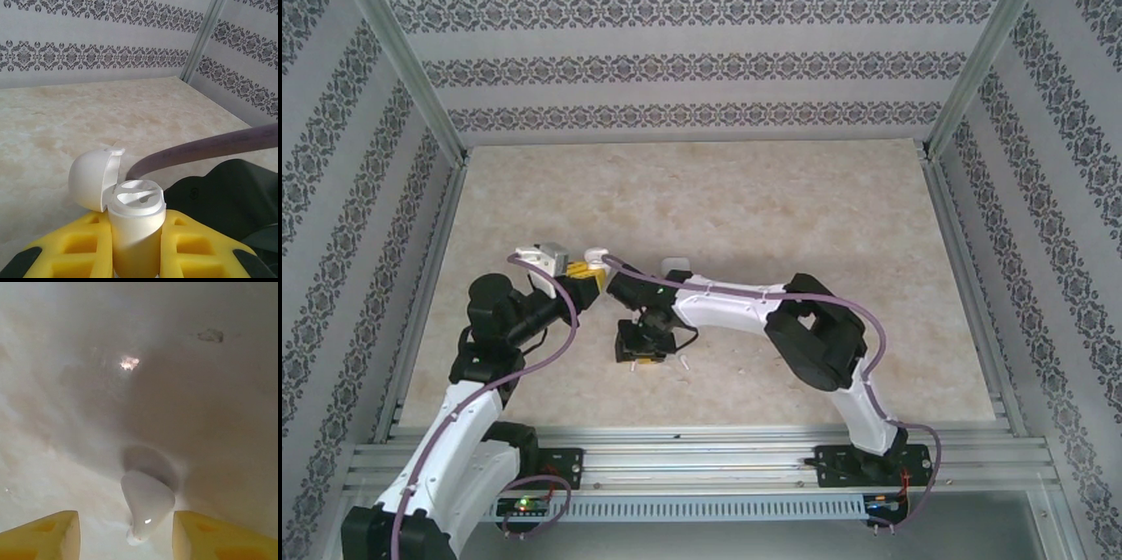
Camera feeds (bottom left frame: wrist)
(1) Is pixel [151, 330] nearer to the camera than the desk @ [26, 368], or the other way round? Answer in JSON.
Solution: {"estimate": "pixel [151, 330]"}
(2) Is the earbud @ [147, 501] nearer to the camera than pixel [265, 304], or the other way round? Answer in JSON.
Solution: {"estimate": "pixel [265, 304]"}
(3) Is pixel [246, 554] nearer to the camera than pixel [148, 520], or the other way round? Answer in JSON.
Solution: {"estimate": "pixel [246, 554]"}
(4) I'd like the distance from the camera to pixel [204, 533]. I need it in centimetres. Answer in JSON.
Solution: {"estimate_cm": 7.8}
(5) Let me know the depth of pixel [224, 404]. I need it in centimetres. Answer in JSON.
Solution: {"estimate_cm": 7.7}
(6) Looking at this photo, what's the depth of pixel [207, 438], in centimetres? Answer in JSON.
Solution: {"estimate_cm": 8.4}
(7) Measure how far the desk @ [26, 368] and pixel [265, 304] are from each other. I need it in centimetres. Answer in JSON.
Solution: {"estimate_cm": 6.8}
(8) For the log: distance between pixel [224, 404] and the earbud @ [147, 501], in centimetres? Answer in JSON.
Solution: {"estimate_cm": 3.8}
